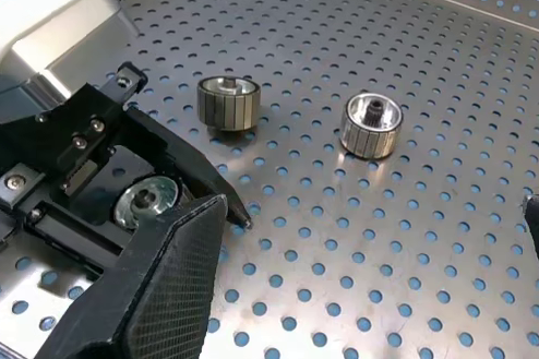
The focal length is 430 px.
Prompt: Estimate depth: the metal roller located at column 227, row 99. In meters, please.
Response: 0.239 m

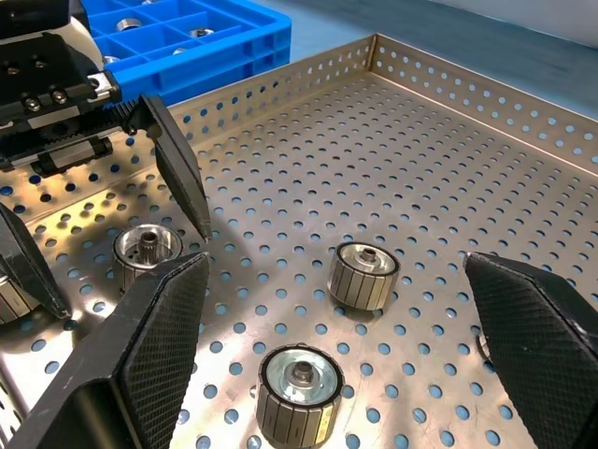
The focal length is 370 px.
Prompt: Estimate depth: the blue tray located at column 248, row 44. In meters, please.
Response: 0.316 m

